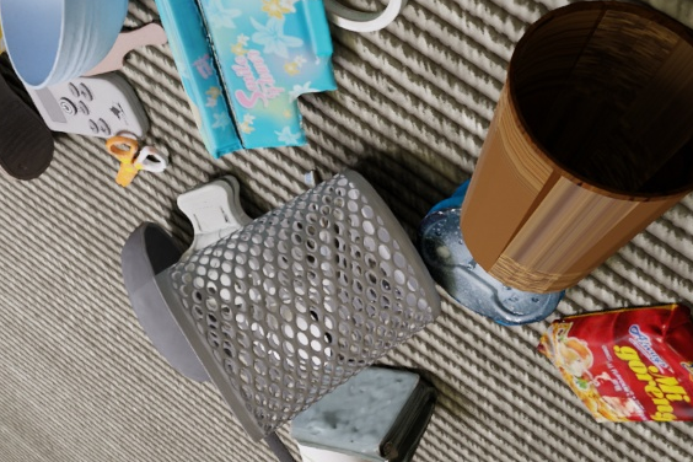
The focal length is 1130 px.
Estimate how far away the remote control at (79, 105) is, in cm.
110.9
